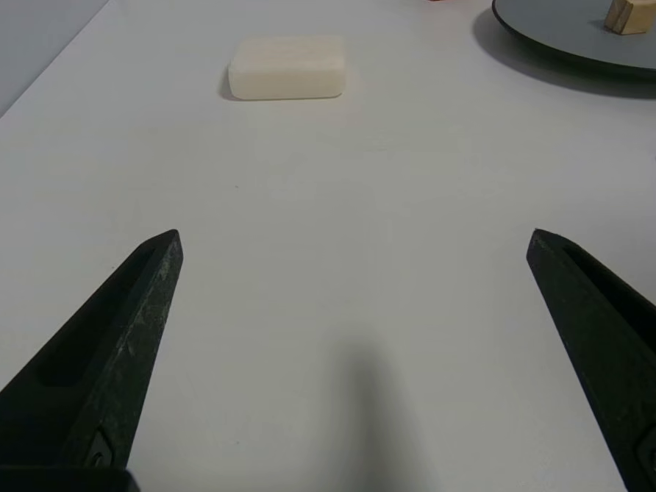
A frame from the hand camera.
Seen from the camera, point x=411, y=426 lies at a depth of 7in.
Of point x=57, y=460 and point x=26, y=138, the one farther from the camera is point x=26, y=138.
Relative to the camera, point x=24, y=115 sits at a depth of 14in.
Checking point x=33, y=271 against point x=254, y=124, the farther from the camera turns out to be point x=254, y=124.
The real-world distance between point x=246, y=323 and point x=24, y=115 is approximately 11in.
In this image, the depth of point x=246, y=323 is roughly 8in.
